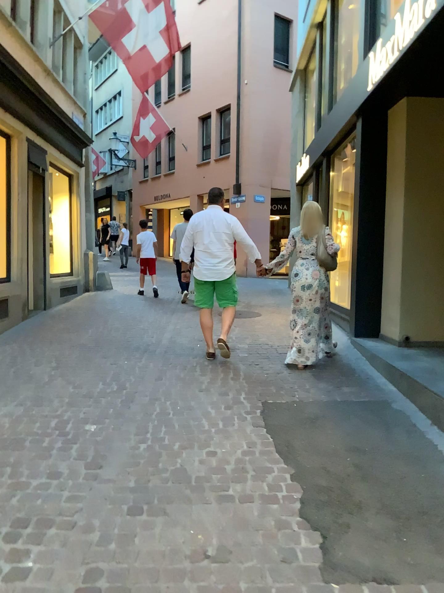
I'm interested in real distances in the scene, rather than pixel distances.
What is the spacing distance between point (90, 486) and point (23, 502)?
0.33 m

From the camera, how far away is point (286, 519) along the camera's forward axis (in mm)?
2285

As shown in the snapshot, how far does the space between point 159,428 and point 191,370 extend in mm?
1403

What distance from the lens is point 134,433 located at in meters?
3.23

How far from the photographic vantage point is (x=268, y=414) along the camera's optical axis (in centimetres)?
359

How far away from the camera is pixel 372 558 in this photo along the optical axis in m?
2.01

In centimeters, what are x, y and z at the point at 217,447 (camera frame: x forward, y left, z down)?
(304, 2, 97)

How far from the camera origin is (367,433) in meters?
3.26

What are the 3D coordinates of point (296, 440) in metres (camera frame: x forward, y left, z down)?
(3.15, -0.48, 0.96)

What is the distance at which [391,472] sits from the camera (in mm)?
2727

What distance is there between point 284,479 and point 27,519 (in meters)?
1.29

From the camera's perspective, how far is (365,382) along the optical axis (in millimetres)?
4387

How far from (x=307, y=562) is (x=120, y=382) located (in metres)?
2.65

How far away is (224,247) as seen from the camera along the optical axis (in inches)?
196

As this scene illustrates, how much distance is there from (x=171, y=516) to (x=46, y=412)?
1628 mm

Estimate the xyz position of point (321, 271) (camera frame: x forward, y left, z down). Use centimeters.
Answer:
(485, -99, -19)

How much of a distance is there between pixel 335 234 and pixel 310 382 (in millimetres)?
1533

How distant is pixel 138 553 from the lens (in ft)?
6.73
